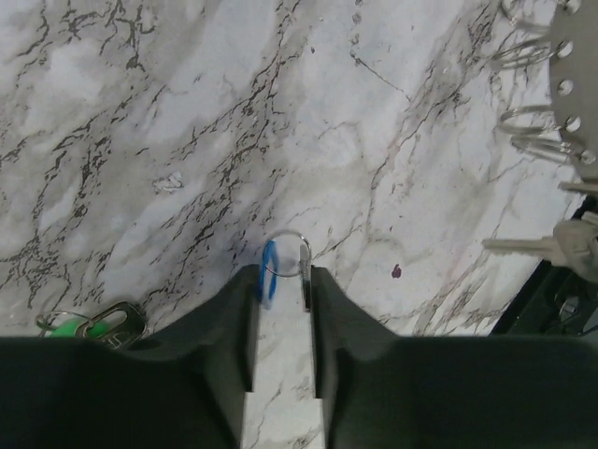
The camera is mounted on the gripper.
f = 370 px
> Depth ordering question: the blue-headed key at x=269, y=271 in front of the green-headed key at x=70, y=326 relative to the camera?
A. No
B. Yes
A
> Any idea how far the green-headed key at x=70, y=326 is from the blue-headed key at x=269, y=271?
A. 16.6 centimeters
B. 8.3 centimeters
B
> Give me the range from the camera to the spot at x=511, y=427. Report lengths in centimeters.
3.0 centimeters
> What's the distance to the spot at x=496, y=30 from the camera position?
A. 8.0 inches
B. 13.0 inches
A
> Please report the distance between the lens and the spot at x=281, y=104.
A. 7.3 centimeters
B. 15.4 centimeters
B
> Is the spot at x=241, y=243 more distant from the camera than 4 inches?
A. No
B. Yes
B
